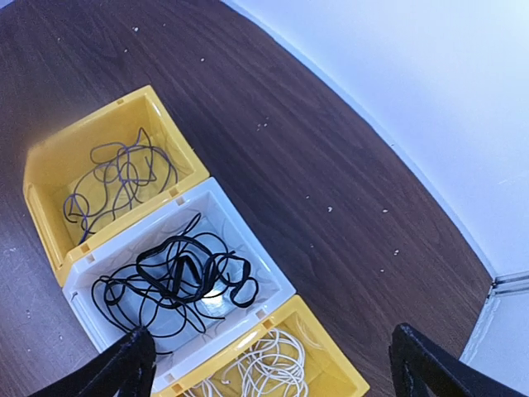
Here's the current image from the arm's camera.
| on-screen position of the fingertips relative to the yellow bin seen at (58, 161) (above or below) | below |
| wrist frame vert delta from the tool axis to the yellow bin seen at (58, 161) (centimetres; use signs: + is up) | 2.8 |
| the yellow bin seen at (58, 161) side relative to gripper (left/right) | left |
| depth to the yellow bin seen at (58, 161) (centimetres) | 22.8 |
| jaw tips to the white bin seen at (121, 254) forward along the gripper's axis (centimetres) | 10.9 |
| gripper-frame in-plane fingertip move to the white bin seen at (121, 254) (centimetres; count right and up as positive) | -12.4, -4.1 |
